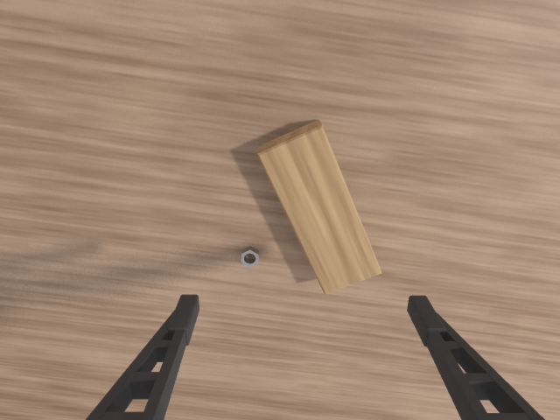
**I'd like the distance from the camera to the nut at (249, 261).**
23.3 centimeters.

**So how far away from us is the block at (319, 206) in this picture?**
20.3 centimeters.

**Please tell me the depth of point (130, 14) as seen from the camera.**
18.6 centimeters.

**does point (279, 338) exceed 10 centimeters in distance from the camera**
Yep.

